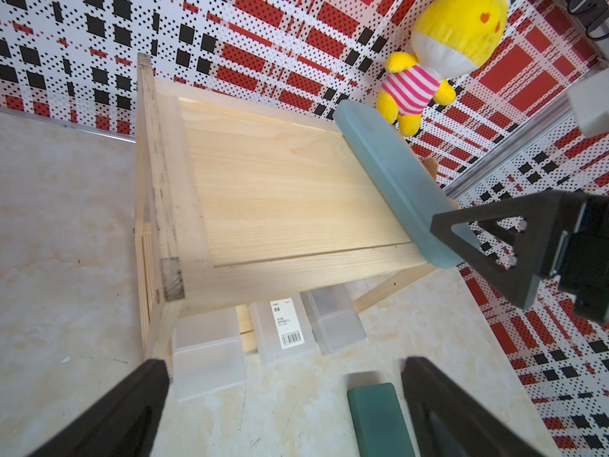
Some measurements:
[request] From the fingertips, how far forward (along the gripper axis) is the white barcode label at column 286, row 324?
[reply] 17.6 centimeters
[request] How far across, left or right, is the white barcode label at column 286, row 324 from the jaws?
[reply] 0.3 centimeters right
